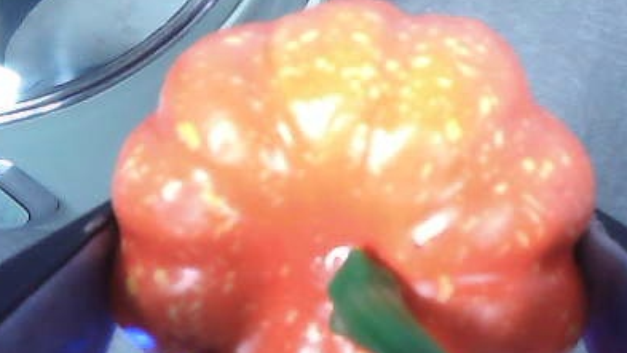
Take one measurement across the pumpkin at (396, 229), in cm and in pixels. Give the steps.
Real size ~ 6.5 cm
Opposite edges: (119, 219), (576, 236)
Size in the image = sqrt((576 - 119)**2 + (236 - 219)**2) = 457 px
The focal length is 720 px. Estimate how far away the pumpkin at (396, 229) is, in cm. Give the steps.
Distance = focal length * real size / size in the image = 720 * 6.5 / 457 = 10.2 cm
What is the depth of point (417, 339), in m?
0.085
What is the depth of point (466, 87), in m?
0.103
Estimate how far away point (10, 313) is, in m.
0.078
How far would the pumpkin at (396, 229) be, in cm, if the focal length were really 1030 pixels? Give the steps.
Distance = focal length * real size / size in the image = 1030 * 6.5 / 457 = 14.6 cm
